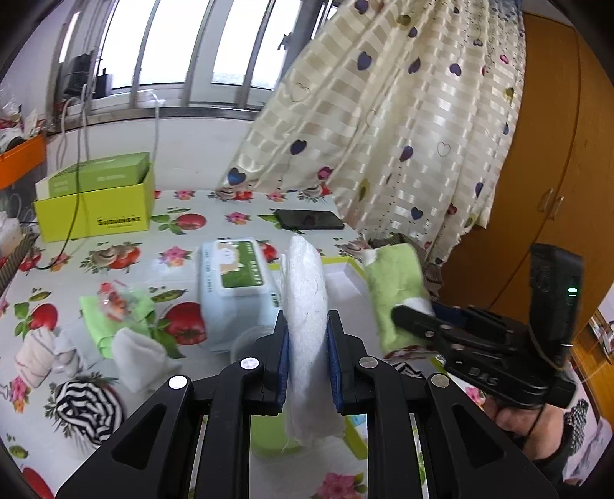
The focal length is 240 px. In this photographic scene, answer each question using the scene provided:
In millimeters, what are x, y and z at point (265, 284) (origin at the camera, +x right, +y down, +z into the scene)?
(-45, 30, 263)

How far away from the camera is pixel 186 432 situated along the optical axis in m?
0.050

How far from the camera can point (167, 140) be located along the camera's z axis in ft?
1.461

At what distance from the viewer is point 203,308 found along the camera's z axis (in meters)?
0.224

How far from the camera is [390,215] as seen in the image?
2.742ft

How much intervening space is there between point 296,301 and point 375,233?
82.0 cm

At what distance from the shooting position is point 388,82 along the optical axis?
1.482ft

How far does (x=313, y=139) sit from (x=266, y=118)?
12.7cm

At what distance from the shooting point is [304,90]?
18.17 inches

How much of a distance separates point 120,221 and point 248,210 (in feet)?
0.966

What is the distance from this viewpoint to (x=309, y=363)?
0.099m

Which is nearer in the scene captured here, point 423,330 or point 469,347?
point 469,347

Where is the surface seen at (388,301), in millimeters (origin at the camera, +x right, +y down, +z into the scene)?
(72, 38, 192)

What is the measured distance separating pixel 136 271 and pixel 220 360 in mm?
199

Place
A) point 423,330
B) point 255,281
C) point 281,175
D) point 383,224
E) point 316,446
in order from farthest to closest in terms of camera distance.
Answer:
point 383,224, point 281,175, point 255,281, point 316,446, point 423,330

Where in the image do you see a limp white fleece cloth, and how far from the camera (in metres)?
[307,291], 0.110 metres

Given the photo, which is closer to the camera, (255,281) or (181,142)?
(255,281)

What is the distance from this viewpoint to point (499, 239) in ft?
2.373
